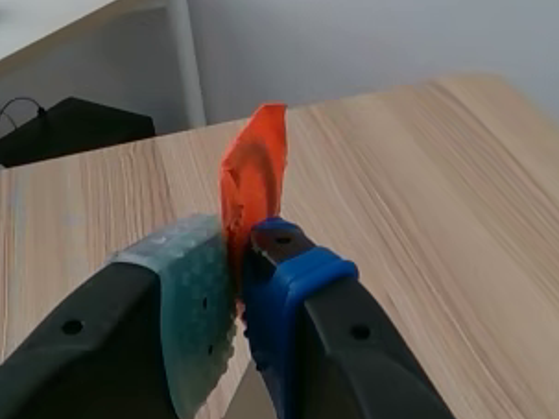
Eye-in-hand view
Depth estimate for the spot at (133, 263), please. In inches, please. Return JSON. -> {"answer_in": 4.2}
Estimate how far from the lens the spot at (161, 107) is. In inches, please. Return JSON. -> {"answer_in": 58.2}
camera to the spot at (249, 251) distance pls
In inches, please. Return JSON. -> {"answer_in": 4.7}
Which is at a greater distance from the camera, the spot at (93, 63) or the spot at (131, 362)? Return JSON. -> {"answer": "spot at (93, 63)"}
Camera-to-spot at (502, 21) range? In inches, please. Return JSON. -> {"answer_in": 39.8}
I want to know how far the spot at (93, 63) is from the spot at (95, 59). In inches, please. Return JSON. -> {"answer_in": 0.5}
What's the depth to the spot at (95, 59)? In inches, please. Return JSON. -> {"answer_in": 58.8}
